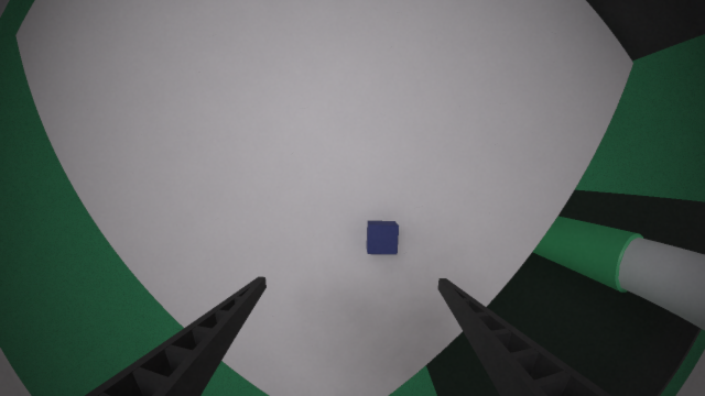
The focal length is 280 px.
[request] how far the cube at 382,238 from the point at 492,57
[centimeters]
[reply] About 23.3 centimeters, straight-line.
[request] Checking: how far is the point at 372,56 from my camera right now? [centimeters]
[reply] Its depth is about 26.3 centimeters.
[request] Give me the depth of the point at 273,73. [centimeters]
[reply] About 26.4 centimeters.
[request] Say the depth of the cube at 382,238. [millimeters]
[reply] I'd estimate 248 millimeters.
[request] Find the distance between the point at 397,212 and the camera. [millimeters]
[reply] Around 274 millimeters.
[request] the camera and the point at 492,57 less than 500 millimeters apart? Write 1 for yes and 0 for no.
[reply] 1
